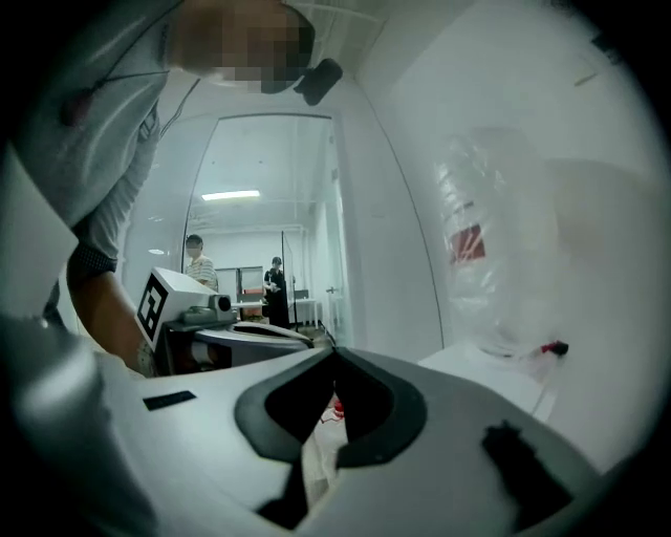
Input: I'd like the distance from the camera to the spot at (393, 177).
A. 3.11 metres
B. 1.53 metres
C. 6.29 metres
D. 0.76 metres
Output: D.
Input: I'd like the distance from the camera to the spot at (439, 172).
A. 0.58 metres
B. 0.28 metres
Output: B.
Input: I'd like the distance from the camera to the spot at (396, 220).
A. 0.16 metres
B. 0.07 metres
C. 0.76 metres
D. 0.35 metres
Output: C.
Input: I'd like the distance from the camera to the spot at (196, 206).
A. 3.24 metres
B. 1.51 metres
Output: A.
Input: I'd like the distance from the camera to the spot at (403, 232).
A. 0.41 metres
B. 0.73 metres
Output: B.
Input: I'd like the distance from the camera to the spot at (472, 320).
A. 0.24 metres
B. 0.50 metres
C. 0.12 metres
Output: A.
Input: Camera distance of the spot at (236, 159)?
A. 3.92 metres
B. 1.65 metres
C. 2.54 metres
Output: C.
